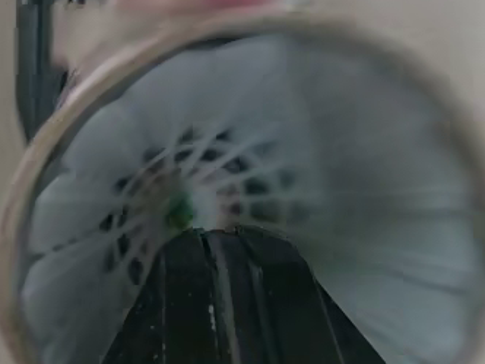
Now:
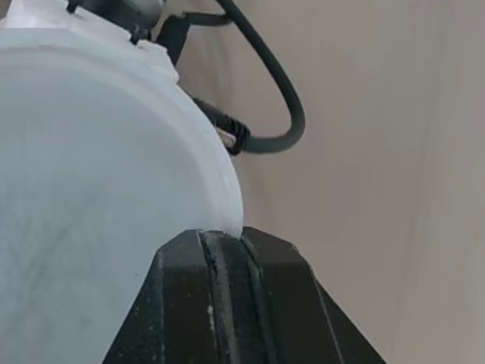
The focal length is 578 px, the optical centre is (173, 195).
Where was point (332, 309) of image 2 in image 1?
on the gripper
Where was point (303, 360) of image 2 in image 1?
on the gripper
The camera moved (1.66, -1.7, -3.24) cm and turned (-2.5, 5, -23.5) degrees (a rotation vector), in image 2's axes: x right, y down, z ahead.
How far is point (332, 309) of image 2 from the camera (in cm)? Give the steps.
Match in image 1: it moves with the camera, so can't triangulate
Depth by eye ≈ 7.0 cm
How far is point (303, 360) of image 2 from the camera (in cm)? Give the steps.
Match in image 1: it moves with the camera, so can't triangulate
Depth by eye ≈ 6.2 cm
